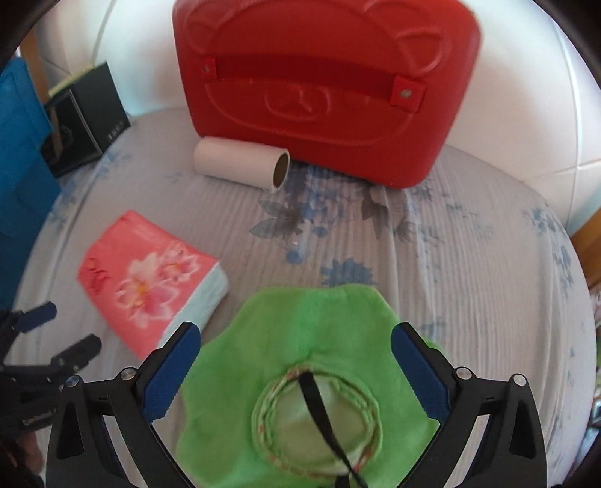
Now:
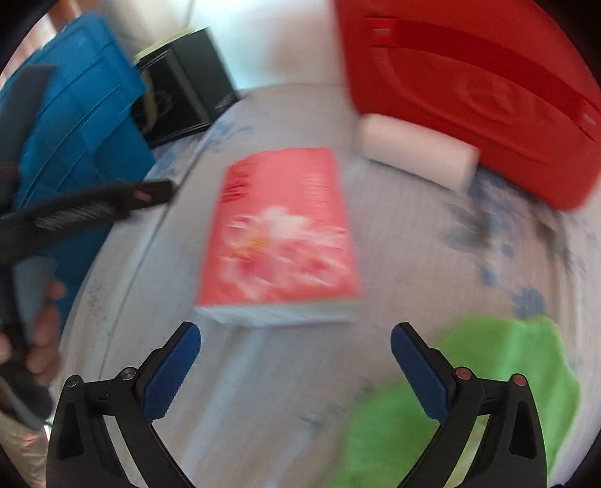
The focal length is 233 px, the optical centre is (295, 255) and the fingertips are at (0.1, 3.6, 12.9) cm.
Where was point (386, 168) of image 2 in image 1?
[215, 180]
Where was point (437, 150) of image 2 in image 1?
[246, 159]
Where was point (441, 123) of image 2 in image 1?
[256, 134]
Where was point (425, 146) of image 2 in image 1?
[237, 158]
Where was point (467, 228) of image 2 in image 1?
[276, 219]
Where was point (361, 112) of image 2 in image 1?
[201, 135]
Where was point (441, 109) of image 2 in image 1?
[254, 123]
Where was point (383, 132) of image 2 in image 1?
[208, 152]
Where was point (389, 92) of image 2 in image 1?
[216, 117]
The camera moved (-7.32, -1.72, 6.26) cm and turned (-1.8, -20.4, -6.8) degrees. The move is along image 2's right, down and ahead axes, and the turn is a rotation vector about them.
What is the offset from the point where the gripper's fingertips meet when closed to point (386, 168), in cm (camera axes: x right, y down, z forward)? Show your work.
Same point in image 1: (215, 180)
Lens distortion: too large to triangulate
Estimated depth ≈ 19.4 cm
Right of the camera ≈ 8.5 cm
Down from the camera ≈ -8.1 cm
From the fingertips = (right, down, depth) - fingertips = (8.5, -8.1, 19.4) - (0.1, 3.6, 12.9) = (8.4, -11.7, 6.5) cm
If I closed now, would that point be between the fingertips? no
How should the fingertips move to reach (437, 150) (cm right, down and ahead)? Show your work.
Same point in image 1: (246, 159)
Lens distortion: too large to triangulate
Estimated depth ≈ 14.7 cm
Right of the camera ≈ 11.4 cm
Down from the camera ≈ -8.4 cm
From the fingertips = (right, down, depth) - fingertips = (11.4, -8.4, 14.7) - (0.1, 3.6, 12.9) = (11.3, -12.0, 1.8) cm
If I closed now, would that point be between the fingertips? no
